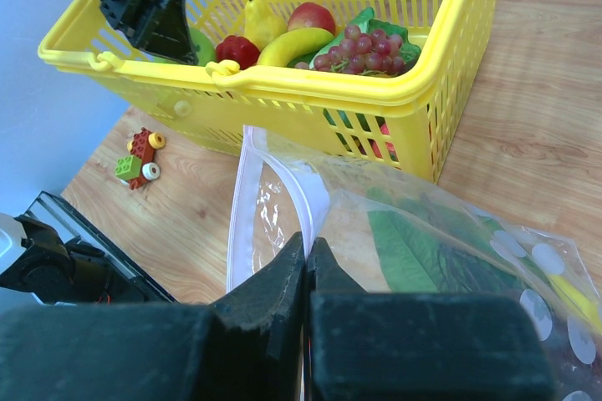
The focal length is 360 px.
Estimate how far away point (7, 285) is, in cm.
40.7
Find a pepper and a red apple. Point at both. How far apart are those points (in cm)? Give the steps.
Pepper: at (237, 49), depth: about 52.1 cm
Red apple: at (310, 16), depth: about 51.0 cm
Offset across the image: about 11.6 cm
Depth offset = 52.1 - 51.0 = 1.1 cm
Distance = sqrt(offset across the image^2 + depth offset^2) = sqrt(11.6^2 + 1.1^2) = 11.7 cm
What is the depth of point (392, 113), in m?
0.207
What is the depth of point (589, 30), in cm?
43.1
